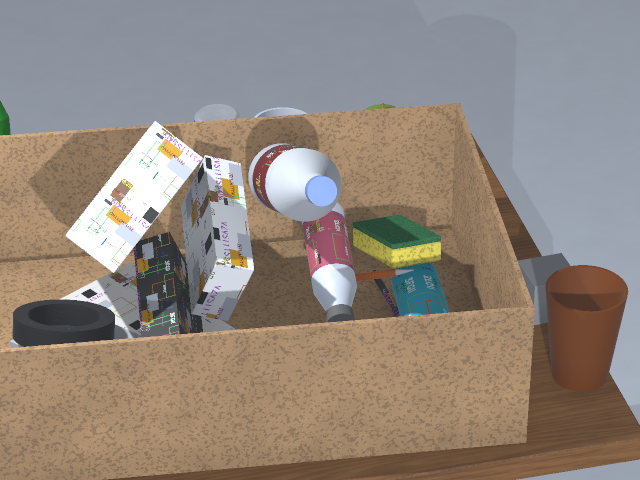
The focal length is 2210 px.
So is the box at pixel <216, 238> further from the camera than 4 m, would you say? (Y/N) -> N
Need depth of the pen at pixel <380, 274> from the camera. -> roughly 2.43 m
Give me the direct distance from the bottle at pixel <295, 181> to the box at pixel <216, 238>. -> roughly 0.11 m
How much is the distance from pixel <353, 153> to pixel <246, 8>? -> roughly 2.28 m
Does the bottle at pixel <295, 181> sit beyond the 3.5 m mark from the camera? (Y/N) -> N
